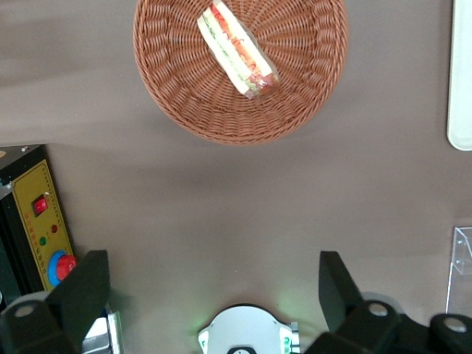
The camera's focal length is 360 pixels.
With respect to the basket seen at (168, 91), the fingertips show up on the right side of the frame.
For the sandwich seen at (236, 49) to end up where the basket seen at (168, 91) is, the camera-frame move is 103 mm left, 40 mm down and 83 mm forward.
